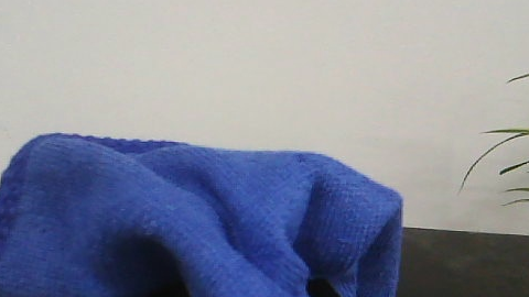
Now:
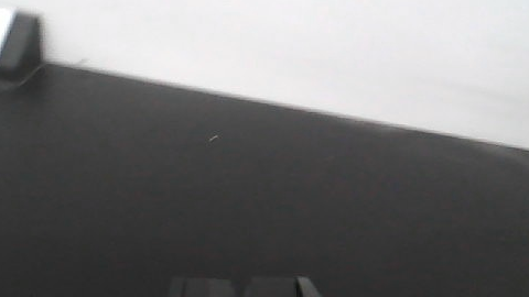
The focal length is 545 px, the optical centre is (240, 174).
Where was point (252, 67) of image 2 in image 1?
hidden
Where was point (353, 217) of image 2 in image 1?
hidden
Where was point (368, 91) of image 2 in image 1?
hidden
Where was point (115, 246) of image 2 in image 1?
out of view
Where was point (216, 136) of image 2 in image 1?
hidden
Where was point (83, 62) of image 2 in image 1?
out of view
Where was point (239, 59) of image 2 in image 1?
hidden
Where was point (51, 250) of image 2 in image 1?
out of view
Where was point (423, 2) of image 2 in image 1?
[284, 106]
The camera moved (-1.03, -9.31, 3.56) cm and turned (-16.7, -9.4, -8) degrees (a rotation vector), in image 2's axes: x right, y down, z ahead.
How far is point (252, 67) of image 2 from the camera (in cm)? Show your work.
Same point in image 1: hidden, so can't triangulate
Estimated depth ≈ 79.6 cm
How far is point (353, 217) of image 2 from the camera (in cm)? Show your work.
Same point in image 1: hidden, so can't triangulate
Estimated depth ≈ 63.2 cm
